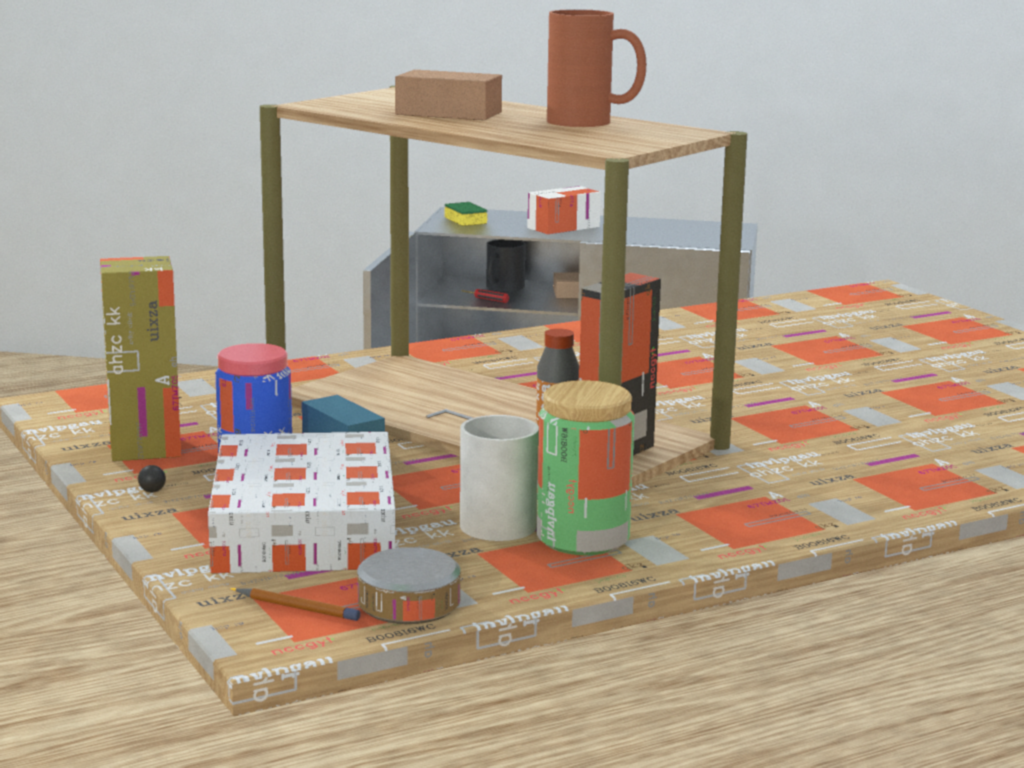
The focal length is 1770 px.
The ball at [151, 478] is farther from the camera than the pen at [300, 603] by 0.24 m.
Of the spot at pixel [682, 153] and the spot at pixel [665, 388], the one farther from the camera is the spot at pixel [665, 388].
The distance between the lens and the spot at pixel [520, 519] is 1.61 m.
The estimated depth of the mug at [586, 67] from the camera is 1.76 m.
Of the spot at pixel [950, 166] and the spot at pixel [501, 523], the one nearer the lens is the spot at pixel [501, 523].
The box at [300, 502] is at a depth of 1.54 m.
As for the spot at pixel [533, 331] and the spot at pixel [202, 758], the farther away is the spot at pixel [202, 758].
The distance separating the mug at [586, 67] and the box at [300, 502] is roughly 0.54 m.
